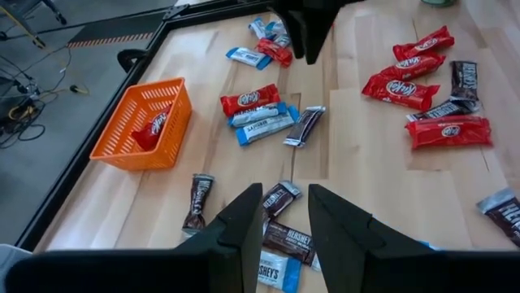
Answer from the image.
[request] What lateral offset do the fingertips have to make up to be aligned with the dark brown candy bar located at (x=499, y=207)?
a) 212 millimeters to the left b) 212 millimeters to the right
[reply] b)
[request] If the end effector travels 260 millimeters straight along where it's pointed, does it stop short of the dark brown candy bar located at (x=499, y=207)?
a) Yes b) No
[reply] b)
